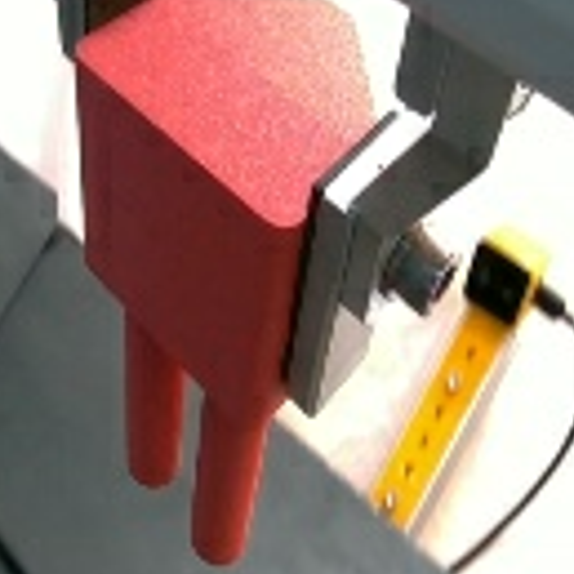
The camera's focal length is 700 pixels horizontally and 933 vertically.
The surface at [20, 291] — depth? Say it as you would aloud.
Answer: five hundred sixty-three millimetres
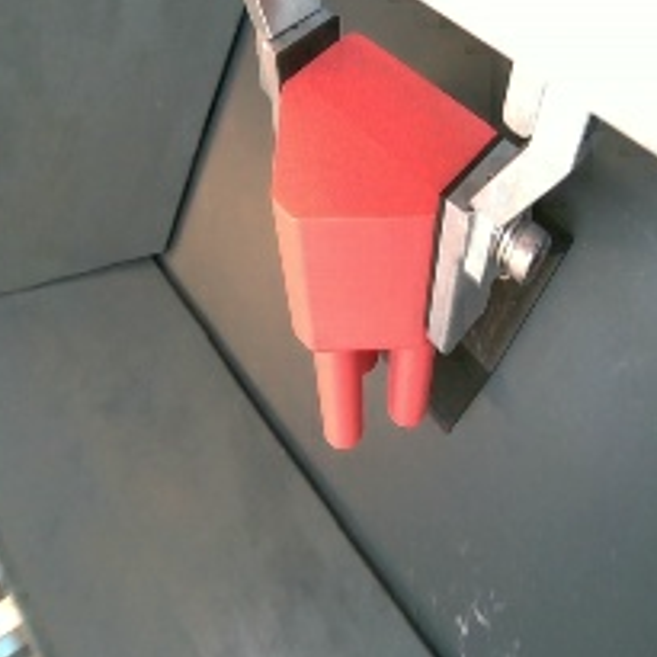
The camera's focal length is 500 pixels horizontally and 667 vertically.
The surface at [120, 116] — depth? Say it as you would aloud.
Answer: four hundred twelve millimetres
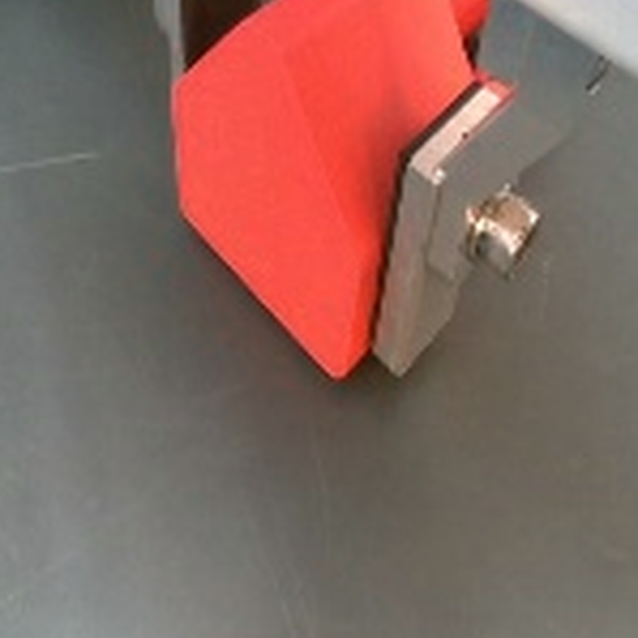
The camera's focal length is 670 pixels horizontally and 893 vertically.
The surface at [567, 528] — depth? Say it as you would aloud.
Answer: one hundred thirty-two millimetres
